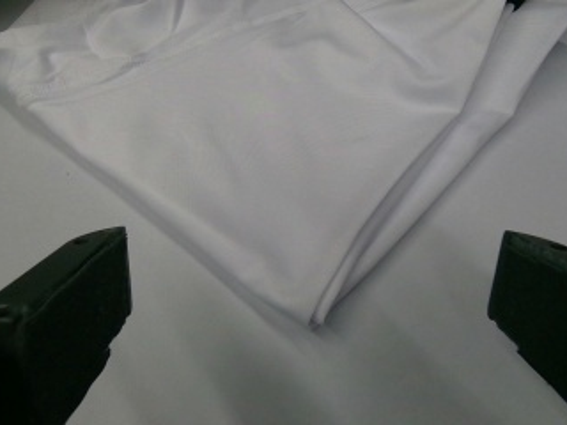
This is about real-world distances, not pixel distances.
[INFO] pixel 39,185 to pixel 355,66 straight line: 15 cm
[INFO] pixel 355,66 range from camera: 18 cm
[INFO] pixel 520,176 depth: 16 cm
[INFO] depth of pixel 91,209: 16 cm
